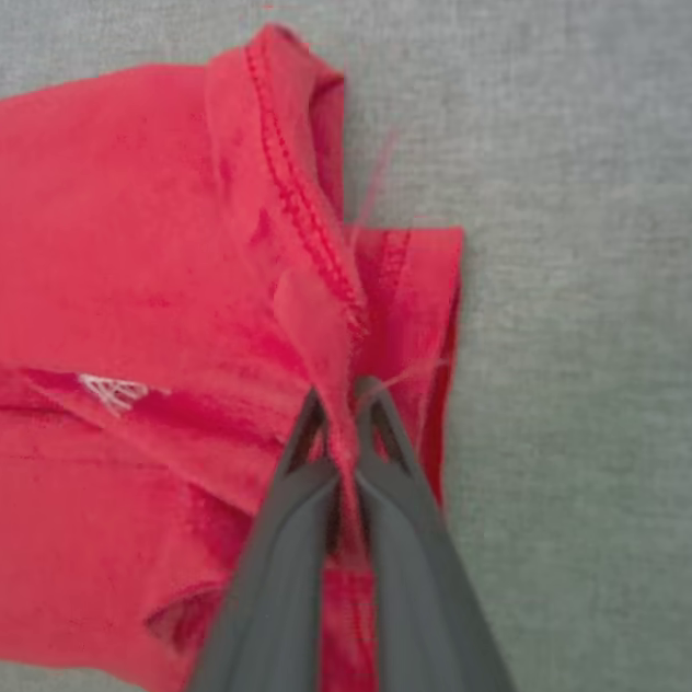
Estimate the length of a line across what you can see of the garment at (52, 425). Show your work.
True size ≈ 16.4 cm
Edge pixels: (52, 89), (52, 665)
Apparent size = 665 - 89 = 576 px
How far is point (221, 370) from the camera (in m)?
0.125
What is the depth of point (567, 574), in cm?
11.9
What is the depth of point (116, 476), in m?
0.143
